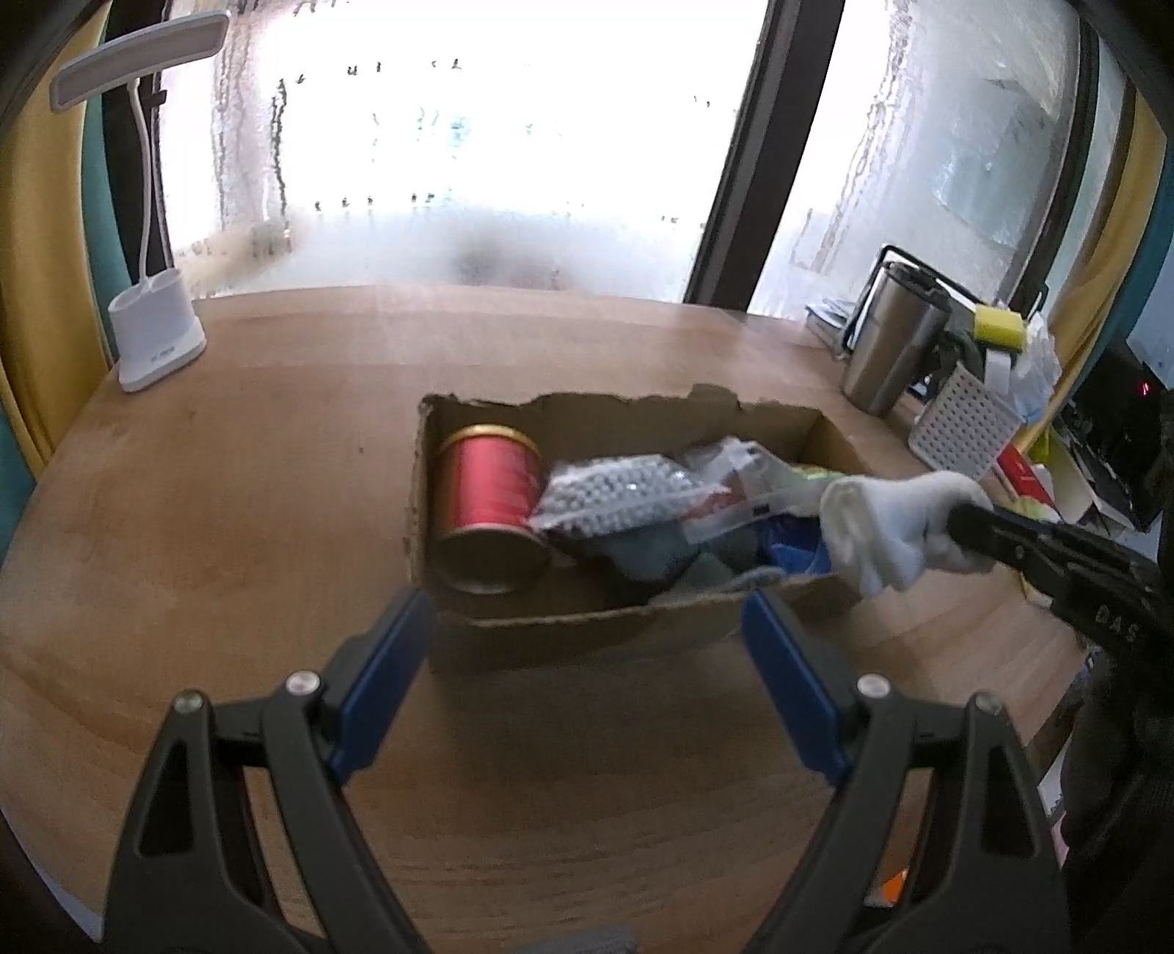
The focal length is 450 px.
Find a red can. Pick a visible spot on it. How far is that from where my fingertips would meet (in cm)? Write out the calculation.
Where the fingertips would meet: pixel (587, 593), depth ~ 13.1 cm
Red can: pixel (486, 488), depth ~ 19.0 cm
Forward = object depth - fingertip depth = 19.0 - 13.1 = 5.9 cm
Right of the fingertips ~ -4.3 cm
Down from the fingertips ~ -2.9 cm
Distance = sqrt(forward**2 + right**2 + down**2) = sqrt(5.9**2 + (-4.3)**2 + (-2.9)**2) = 7.9 cm
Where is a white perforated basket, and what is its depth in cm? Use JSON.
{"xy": [968, 425], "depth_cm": 33.8}
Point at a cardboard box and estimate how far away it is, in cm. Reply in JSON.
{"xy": [569, 621], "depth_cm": 14.5}
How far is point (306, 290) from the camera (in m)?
0.405
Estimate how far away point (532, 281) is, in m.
0.539
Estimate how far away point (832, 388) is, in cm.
46.0
